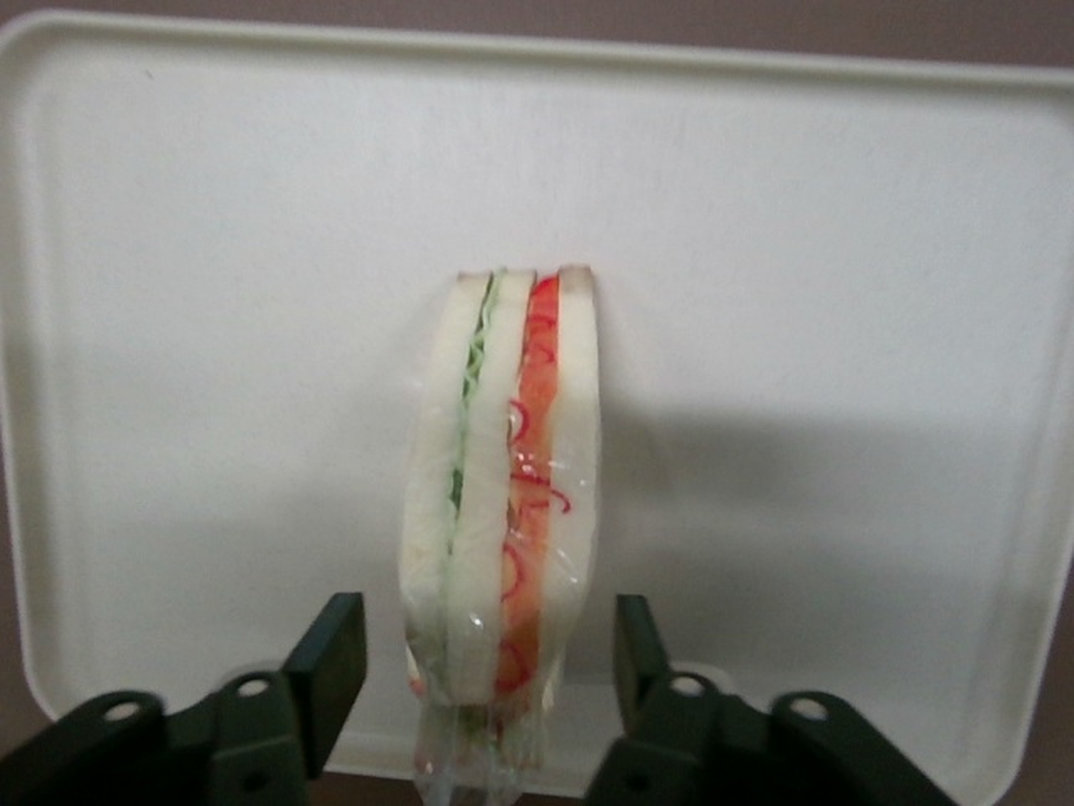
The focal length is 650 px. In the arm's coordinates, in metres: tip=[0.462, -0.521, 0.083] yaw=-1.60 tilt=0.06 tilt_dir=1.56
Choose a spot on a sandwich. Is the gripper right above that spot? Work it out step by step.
Sandwich: at (505, 486)
Where the gripper would land: (493, 620)
Error right in the picture: about 0.002 m
Error up in the picture: about 0.031 m
Picture right, in the arm's axes = (cos(yaw), sin(yaw)) = (cos(-1.60), sin(-1.60)) = (-0.029, -1.000)
Picture up, in the arm's axes = (-sin(yaw), cos(yaw)) = (1.000, -0.029)
Move = error right * picture right + error up * picture up = 0.002 * (-0.029, -1.000) + 0.031 * (1.000, -0.029) = (0.031, -0.003) m
New position = tip + move = (0.462, -0.521) + (0.031, -0.003) = (0.493, -0.524) m
Distance to move = sqrt(0.031^2 + (-0.003)^2) = 0.031 m
Lined up (within 0.02 m)? 0.031 >= 0.02, so no
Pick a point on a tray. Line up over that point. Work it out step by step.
Tray: at (202, 252)
Where the gripper would land: (493, 620)
Error right in the picture: about -0.111 m
Error up in the picture: about 0.097 m
Picture right, in the arm's axes = (cos(yaw), sin(yaw)) = (cos(-1.60), sin(-1.60)) = (-0.029, -1.000)
Picture up, in the arm's axes = (-sin(yaw), cos(yaw)) = (1.000, -0.029)
Move = error right * picture right + error up * picture up = -0.111 * (-0.029, -1.000) + 0.097 * (1.000, -0.029) = (0.100, 0.108) m
New position = tip + move = (0.462, -0.521) + (0.100, 0.108) = (0.562, -0.413) m
Distance to move = sqrt(0.100^2 + 0.108^2) = 0.147 m
Lined up already (within 0.02 m)? 0.147 >= 0.02, so no
